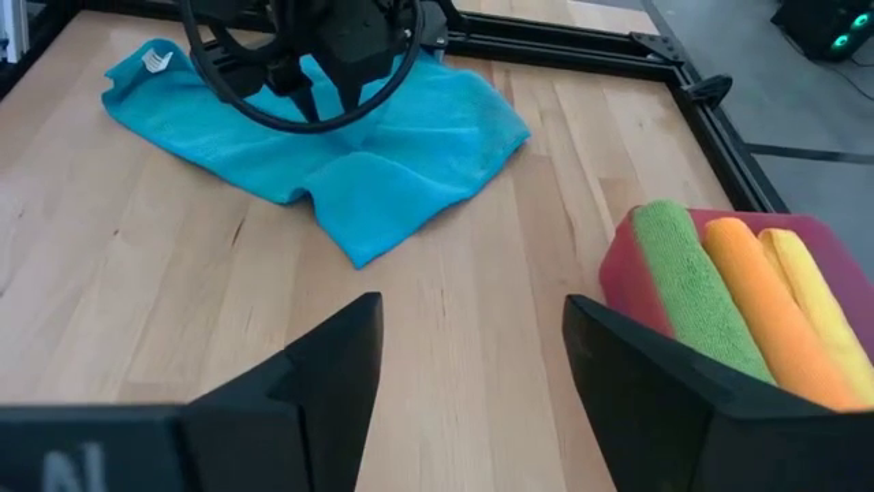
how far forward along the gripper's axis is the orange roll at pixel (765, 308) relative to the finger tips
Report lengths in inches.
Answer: roughly 7.1 in
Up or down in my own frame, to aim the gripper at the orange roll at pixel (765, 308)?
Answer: down
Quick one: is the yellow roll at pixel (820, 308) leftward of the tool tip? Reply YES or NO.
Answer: NO
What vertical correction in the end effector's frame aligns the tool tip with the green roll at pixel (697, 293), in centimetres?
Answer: 7.9 cm down
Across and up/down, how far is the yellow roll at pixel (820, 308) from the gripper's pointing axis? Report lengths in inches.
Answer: 11.2 in right and 4.2 in down
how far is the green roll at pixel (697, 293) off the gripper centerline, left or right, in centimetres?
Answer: 16.6 cm right
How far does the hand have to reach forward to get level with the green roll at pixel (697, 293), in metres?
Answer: roughly 0.173 m
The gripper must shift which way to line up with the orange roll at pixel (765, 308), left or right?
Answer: right
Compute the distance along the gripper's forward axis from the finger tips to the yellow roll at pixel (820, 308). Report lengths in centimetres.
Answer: roughly 20.3 cm
